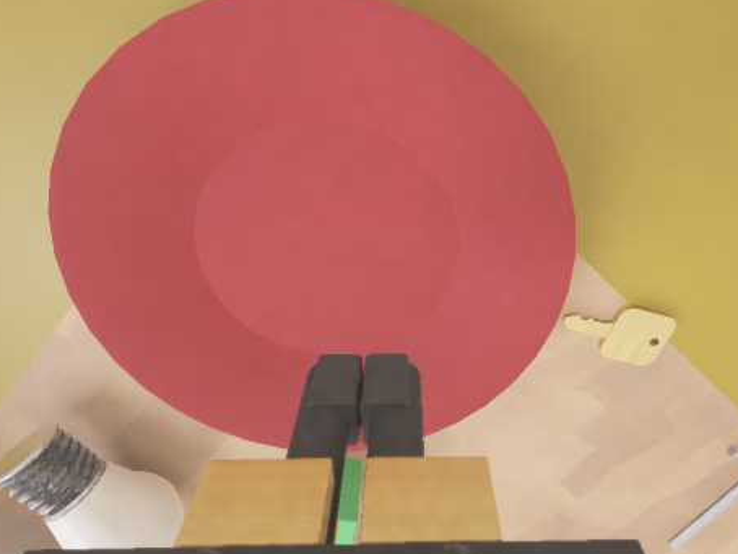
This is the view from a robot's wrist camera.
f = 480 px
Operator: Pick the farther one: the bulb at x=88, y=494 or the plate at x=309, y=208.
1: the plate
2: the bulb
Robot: 2
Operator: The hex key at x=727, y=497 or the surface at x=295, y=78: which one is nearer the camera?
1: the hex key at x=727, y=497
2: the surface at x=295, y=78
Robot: 2
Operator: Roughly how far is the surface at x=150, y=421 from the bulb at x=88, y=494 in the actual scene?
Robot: 0.032 meters
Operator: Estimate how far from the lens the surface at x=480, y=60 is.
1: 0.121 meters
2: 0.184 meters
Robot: 1
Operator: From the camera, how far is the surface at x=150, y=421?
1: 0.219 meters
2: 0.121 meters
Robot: 1
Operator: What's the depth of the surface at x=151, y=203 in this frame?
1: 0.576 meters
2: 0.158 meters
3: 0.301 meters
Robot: 2
